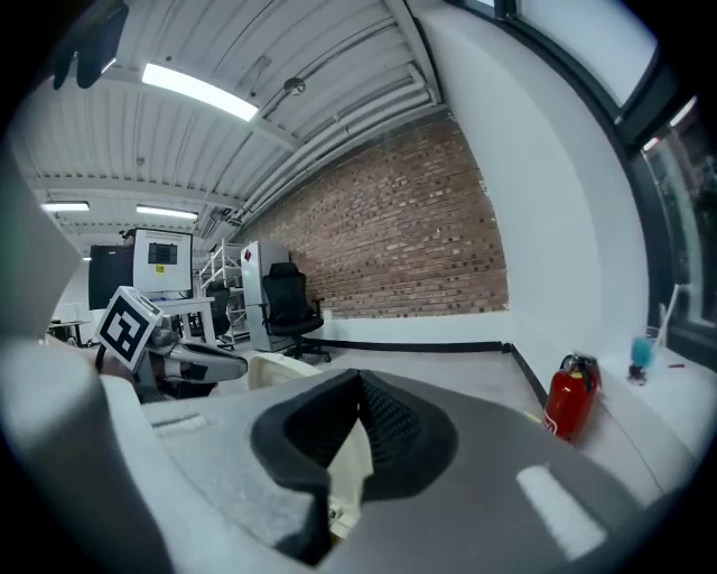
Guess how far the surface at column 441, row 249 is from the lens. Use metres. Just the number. 1.489
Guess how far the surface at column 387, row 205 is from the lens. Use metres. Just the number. 1.744
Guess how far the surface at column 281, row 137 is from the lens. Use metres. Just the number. 1.665
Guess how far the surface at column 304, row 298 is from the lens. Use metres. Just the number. 1.986
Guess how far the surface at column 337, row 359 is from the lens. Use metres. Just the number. 1.738
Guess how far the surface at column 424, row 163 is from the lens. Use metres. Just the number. 1.497
